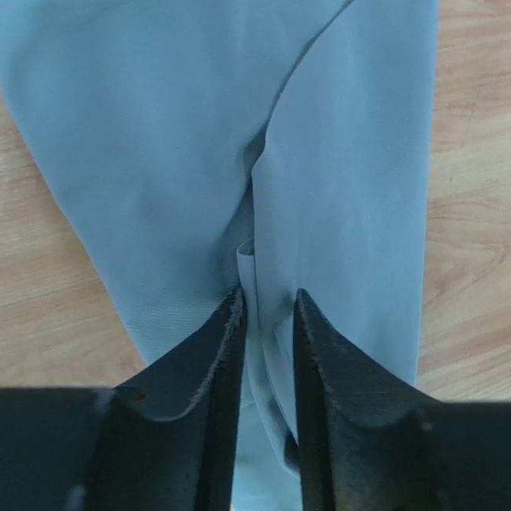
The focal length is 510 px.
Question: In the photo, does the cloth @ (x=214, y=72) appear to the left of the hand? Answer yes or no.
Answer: Yes

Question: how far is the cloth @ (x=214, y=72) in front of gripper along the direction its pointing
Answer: Approx. 3.3 cm

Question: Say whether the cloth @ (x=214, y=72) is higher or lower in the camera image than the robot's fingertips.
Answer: Higher

